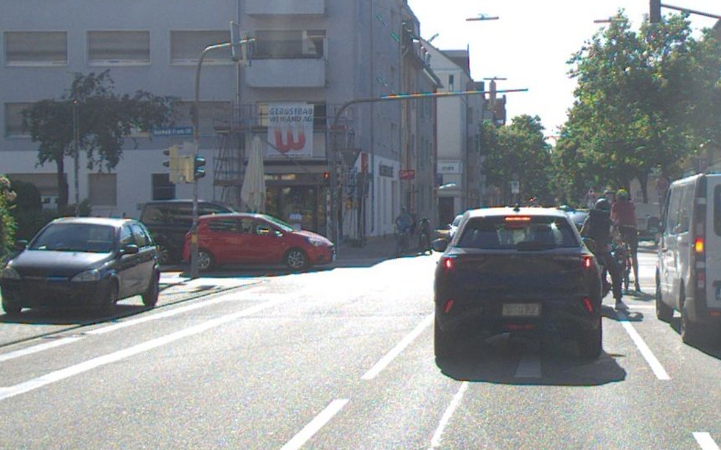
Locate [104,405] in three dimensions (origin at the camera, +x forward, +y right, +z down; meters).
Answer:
(11.52, -2.07, 1.40)

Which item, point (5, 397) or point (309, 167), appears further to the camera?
point (309, 167)

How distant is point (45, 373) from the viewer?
1387cm

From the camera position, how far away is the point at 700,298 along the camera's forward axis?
1509cm

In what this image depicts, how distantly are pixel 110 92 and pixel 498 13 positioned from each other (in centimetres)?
1642

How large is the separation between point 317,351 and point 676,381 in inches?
180

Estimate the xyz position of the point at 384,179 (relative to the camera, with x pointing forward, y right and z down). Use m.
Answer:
(66.97, 1.23, -2.14)

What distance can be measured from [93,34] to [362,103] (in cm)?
1141

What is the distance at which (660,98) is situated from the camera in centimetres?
6120

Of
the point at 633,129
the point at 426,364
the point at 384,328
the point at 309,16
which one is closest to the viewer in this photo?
the point at 426,364

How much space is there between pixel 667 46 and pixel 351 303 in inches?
1746

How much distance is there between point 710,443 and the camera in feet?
28.8

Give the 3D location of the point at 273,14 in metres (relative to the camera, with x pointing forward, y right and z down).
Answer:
(56.37, -3.49, -8.19)

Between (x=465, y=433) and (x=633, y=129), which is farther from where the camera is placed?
(x=633, y=129)

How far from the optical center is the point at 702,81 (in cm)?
6141

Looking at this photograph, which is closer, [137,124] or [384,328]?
[384,328]

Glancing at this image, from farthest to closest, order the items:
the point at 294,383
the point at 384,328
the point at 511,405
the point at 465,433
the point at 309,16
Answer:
the point at 309,16 > the point at 384,328 > the point at 294,383 > the point at 511,405 > the point at 465,433

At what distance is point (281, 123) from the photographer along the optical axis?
54730 mm

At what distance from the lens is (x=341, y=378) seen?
41.5 ft

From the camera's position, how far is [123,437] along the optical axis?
9.74m

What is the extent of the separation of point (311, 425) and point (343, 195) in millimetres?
46847

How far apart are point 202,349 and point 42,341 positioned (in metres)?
2.83

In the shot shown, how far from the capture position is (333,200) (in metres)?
54.3
